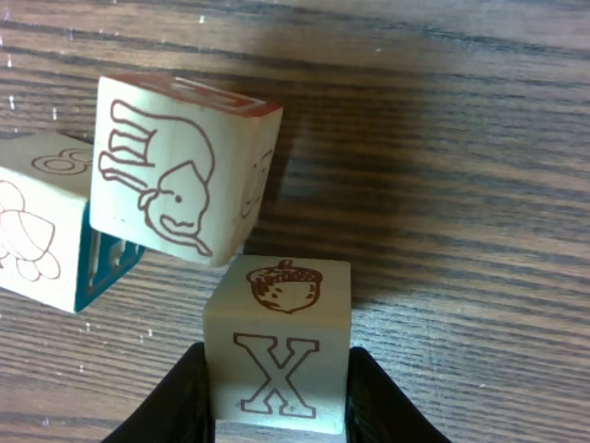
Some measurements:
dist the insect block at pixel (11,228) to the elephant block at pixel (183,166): 43 millimeters
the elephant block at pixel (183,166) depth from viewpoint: 72 millimeters
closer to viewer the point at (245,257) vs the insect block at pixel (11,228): The insect block at pixel (11,228)
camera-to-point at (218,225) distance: 75 millimeters
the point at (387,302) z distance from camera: 109 millimeters
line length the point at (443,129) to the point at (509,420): 87 millimeters
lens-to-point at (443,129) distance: 91 millimeters
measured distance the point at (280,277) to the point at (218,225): 27 millimeters
